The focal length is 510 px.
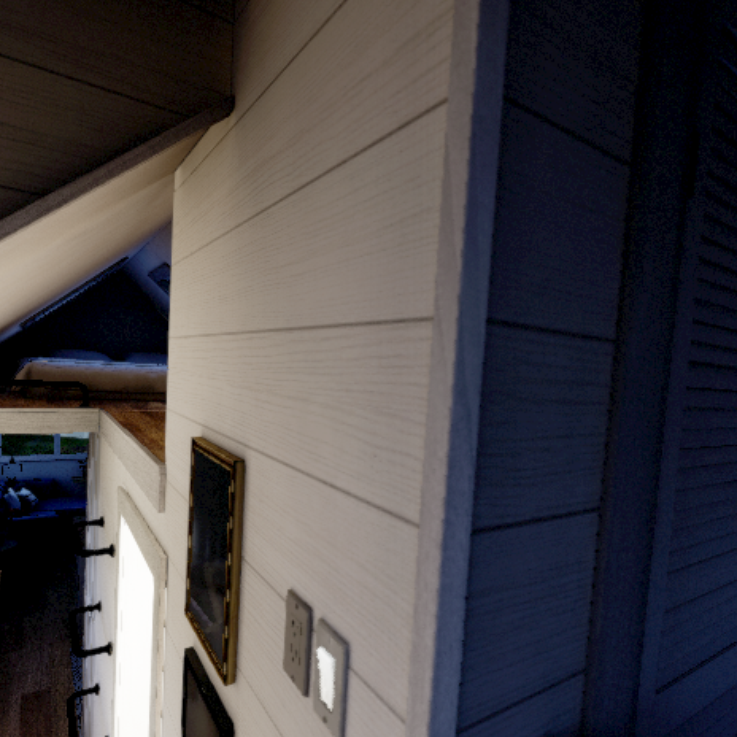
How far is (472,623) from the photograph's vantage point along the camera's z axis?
20.5 inches

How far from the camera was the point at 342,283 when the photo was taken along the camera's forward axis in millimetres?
702

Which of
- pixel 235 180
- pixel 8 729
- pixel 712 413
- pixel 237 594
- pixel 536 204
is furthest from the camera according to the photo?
pixel 8 729

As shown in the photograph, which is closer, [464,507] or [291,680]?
[464,507]

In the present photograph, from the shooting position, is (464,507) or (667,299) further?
(667,299)

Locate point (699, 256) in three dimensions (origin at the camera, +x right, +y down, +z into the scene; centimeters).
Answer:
(51, -17, 75)

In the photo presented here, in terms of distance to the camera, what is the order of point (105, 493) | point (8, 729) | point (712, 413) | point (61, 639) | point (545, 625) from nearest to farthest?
point (545, 625)
point (712, 413)
point (105, 493)
point (8, 729)
point (61, 639)

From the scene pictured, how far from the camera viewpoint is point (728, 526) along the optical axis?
86 centimetres

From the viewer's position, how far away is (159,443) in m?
2.12

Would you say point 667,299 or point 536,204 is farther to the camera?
point 667,299

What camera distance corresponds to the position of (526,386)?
0.55 m

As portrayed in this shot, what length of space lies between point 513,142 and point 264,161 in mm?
584

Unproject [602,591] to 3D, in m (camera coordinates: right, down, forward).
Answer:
(0.31, 0.29, 0.62)

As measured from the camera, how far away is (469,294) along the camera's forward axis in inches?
19.0

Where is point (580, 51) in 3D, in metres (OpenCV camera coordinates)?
(0.24, -0.35, 0.57)

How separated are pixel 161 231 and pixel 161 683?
3251 mm

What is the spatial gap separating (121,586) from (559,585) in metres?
2.32

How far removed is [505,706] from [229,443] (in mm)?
740

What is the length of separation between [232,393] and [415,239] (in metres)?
0.65

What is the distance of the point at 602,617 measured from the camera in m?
0.62

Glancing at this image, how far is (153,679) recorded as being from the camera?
5.25 ft

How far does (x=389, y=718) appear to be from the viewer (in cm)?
55

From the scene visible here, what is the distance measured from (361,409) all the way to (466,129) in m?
0.33
